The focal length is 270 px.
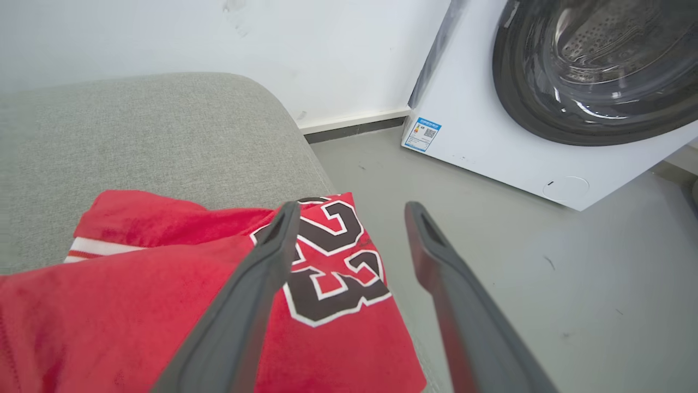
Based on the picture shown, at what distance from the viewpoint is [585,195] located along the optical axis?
0.84 metres

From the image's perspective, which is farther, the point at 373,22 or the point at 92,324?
the point at 373,22

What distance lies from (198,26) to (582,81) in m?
0.84

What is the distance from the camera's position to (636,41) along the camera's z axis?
52.8 centimetres

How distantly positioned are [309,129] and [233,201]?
0.55 metres

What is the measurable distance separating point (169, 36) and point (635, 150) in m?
1.12

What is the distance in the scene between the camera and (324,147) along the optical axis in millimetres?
833

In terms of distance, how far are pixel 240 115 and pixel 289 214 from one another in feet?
0.83

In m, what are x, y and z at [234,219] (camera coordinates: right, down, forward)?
(-0.085, 0.019, 0.201)

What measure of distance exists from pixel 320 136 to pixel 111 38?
50.7cm

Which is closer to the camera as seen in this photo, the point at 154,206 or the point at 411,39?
the point at 154,206

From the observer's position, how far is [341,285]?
165 millimetres

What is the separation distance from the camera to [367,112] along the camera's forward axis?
2.688ft

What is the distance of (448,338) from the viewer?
68 millimetres

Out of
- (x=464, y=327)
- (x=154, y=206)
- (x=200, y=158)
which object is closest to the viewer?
(x=464, y=327)

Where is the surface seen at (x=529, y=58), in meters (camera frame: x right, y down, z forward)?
(0.400, -0.297, 0.569)

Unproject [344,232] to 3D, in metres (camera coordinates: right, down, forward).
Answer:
(-0.002, 0.029, 0.205)

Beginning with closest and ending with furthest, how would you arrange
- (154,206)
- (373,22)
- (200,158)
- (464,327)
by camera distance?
1. (464,327)
2. (154,206)
3. (200,158)
4. (373,22)

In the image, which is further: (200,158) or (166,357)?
(200,158)

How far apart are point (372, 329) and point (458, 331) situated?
0.361ft

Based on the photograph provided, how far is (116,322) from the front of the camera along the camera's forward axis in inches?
4.82

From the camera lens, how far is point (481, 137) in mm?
777

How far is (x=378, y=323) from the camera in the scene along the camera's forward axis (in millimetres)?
162
